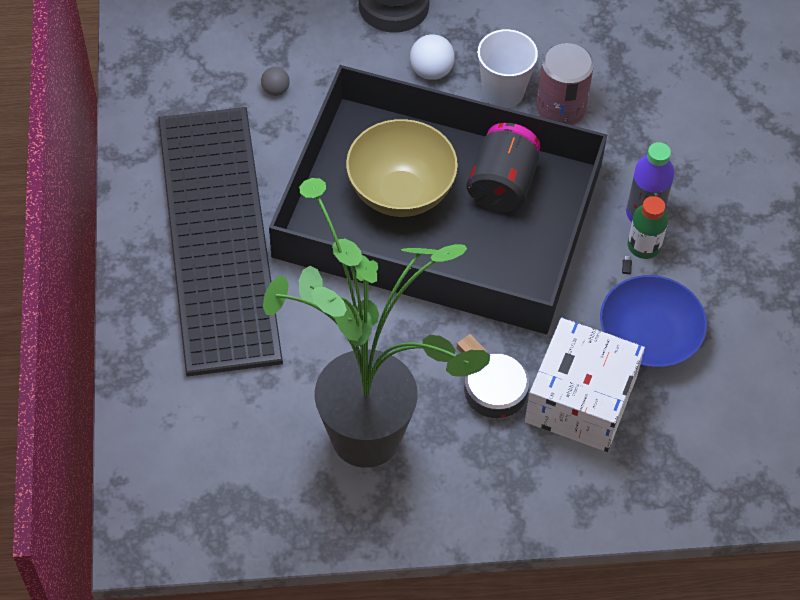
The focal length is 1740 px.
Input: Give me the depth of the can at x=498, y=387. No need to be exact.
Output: about 8 ft
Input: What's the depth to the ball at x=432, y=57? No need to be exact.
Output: about 8 ft
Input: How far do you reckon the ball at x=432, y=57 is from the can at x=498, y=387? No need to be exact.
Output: about 2 ft
